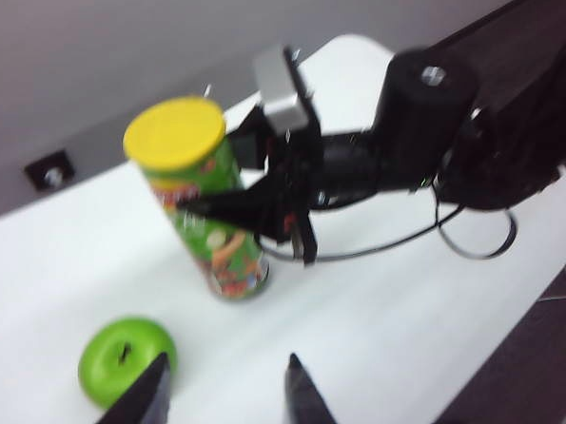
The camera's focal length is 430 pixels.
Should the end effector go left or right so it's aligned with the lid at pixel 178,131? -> left
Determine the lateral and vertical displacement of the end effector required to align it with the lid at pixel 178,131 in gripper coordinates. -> 5.4 cm left, then 2.3 cm down
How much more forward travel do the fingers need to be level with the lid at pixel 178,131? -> 21.1 cm
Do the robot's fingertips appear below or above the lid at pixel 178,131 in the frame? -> below
